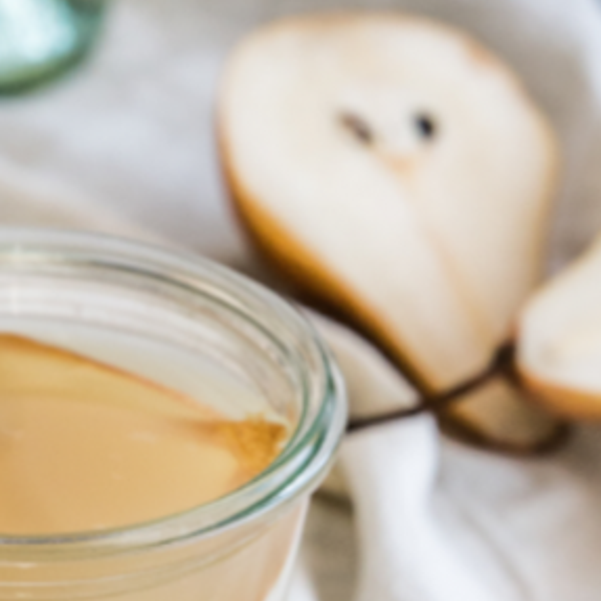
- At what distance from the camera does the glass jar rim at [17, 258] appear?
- 19.5 in
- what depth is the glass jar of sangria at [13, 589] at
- 17.0 in
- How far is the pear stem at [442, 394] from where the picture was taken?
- 23.5 in
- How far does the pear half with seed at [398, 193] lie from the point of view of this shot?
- 24.8 in
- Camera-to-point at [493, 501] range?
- 23.2 in
